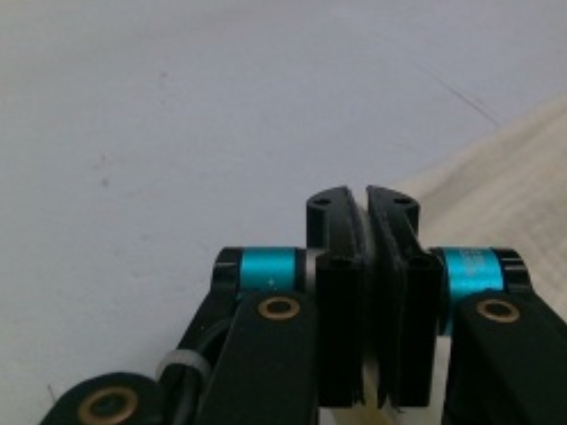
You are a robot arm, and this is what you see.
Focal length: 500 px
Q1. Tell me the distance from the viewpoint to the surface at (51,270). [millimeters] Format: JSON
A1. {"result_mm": 147}

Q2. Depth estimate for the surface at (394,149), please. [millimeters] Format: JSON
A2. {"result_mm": 190}

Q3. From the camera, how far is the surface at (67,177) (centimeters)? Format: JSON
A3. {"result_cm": 17.0}

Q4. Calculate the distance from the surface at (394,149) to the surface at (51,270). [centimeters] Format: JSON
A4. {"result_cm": 12.6}

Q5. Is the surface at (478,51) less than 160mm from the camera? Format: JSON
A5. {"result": false}

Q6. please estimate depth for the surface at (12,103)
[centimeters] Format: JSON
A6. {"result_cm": 19.2}

